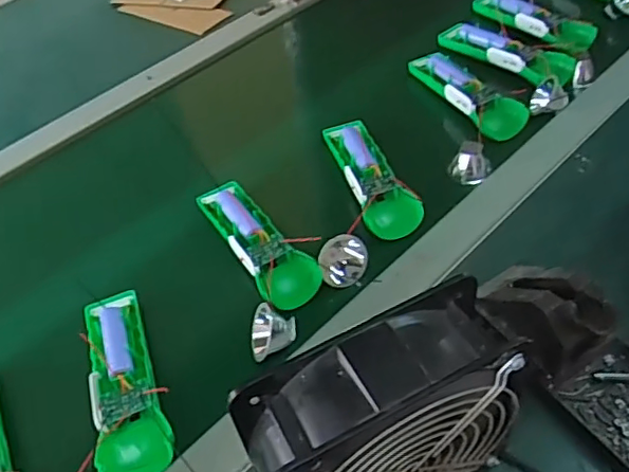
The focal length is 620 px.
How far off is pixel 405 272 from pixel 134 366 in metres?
0.216

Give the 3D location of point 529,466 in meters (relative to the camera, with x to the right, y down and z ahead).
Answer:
(0.137, 0.147, 0.392)

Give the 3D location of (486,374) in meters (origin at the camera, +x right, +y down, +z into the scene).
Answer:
(0.085, 0.068, 0.303)

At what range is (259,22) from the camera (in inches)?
29.56

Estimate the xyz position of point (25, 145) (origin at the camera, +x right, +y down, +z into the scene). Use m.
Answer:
(-0.304, -0.095, 0.663)

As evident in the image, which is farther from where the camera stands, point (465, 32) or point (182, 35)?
point (182, 35)

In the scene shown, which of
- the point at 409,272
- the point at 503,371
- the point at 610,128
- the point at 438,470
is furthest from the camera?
the point at 610,128

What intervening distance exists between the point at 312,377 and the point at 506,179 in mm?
307

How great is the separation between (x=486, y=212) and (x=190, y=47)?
40.8 centimetres

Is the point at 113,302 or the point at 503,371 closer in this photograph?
the point at 503,371

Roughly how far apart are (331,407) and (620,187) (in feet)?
1.151

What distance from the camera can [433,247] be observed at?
49.7 cm

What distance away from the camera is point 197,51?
0.719 meters

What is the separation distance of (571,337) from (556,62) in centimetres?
30.3

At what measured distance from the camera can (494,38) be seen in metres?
0.614

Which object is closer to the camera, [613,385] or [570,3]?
[613,385]

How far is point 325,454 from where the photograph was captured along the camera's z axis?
281 millimetres

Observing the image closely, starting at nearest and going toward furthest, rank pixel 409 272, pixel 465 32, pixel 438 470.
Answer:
pixel 438 470 → pixel 409 272 → pixel 465 32

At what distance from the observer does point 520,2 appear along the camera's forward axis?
63.1cm

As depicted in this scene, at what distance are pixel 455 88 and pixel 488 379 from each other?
35.8 cm

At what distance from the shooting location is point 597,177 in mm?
526

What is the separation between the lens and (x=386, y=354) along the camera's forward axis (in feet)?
0.980

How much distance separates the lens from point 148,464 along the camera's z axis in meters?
0.418
